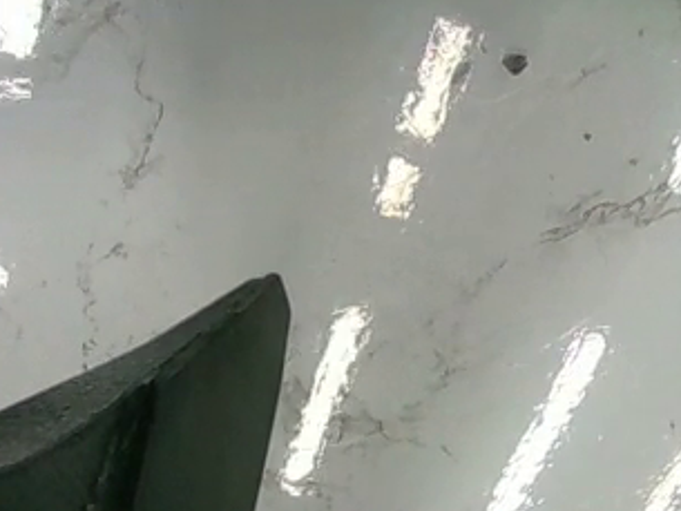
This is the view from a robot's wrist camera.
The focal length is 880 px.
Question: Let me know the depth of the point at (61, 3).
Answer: ~166 millimetres

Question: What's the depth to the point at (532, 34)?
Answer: ~178 millimetres

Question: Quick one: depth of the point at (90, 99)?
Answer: ~178 millimetres

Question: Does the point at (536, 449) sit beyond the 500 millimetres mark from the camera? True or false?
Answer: false

